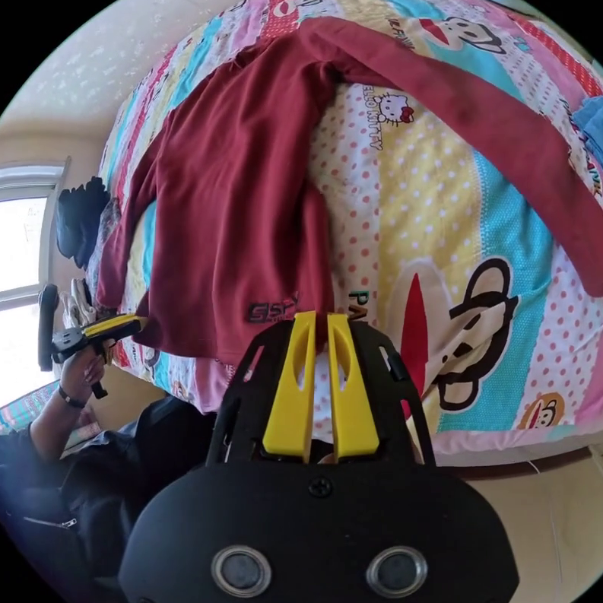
pixel <399, 471> depth value (centimetres): 4.1
camera-nearest of pixel <211, 372> and pixel <455, 433>: pixel <455, 433>
Distance (pixel <411, 311>, pixel <455, 399>) (centimetres): 11.5
pixel <455, 399> depth (from camera) (centimetres): 17.9
pixel <411, 226> z distance from camera (centimetres): 19.1
